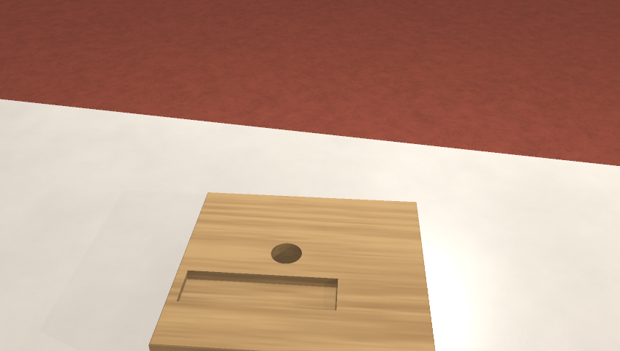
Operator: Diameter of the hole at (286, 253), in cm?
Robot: 1.6 cm
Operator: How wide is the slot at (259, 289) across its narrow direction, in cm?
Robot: 2.2 cm
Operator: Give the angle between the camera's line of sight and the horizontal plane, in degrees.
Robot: 33°
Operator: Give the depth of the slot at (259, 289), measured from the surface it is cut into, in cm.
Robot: 0.3 cm
